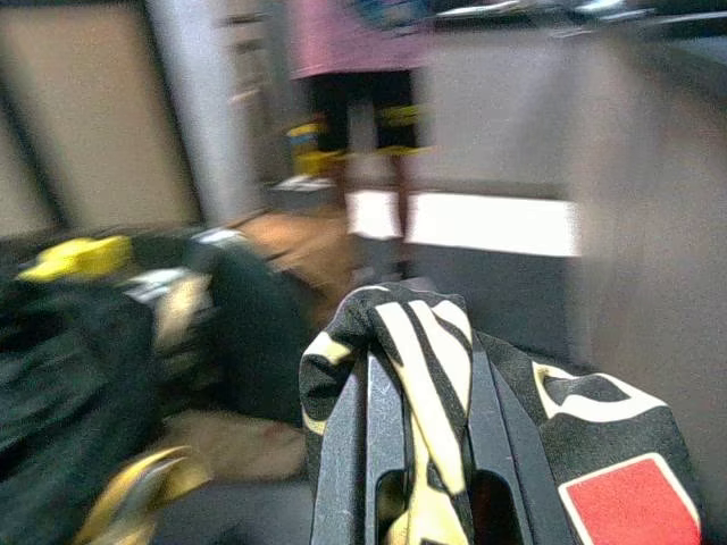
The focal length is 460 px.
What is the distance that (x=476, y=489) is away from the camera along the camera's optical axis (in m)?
0.069

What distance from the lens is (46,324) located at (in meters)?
0.281

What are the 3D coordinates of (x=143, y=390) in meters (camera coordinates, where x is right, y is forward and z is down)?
(-0.138, 0.293, 0.077)

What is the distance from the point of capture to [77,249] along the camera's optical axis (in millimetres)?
369

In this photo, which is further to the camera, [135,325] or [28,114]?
[28,114]

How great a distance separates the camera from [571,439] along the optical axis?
0.351 ft

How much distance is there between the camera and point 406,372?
79 millimetres

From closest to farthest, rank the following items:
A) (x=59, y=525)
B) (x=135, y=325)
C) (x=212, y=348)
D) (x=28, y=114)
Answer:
(x=59, y=525)
(x=135, y=325)
(x=212, y=348)
(x=28, y=114)

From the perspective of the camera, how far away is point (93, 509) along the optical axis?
23.6 cm

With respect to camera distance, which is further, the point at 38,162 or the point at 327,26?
the point at 327,26

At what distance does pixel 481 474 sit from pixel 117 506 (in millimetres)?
246

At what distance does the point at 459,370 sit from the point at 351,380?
19mm

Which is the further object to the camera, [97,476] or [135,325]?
[135,325]

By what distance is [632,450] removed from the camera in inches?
4.13

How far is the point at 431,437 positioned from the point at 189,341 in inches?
13.01

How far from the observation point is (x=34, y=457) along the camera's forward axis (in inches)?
8.80

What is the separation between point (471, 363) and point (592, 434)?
0.046 m

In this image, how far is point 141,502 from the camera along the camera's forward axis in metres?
0.253

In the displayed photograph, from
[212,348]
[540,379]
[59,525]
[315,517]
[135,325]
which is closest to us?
[315,517]

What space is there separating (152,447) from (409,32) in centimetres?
113.0

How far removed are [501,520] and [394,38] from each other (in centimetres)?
123.1

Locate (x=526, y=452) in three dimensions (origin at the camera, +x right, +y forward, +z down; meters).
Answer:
(0.026, 0.072, 0.029)

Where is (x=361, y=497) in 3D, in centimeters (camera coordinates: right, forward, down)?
(0.0, 6.6, 3.3)
